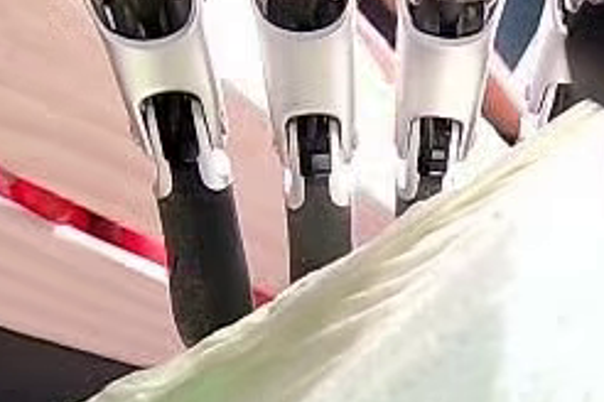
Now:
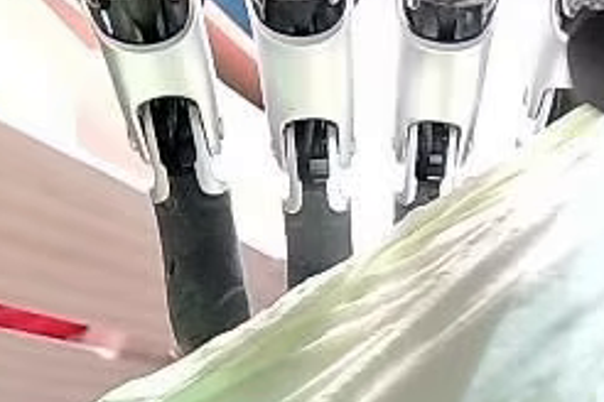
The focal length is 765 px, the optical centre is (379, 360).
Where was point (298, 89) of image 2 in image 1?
moved
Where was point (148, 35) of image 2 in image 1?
on the gripper
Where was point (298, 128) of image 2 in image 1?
on the gripper
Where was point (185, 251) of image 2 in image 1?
on the gripper
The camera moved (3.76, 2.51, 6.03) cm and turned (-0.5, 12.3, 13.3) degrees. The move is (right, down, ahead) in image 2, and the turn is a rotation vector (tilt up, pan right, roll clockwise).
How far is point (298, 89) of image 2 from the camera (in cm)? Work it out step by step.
In image 1: it moved, so can't triangulate
Depth ≈ 14.5 cm
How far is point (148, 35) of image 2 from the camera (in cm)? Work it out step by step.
In image 1: it moves with the camera, so can't triangulate
Depth ≈ 12.7 cm
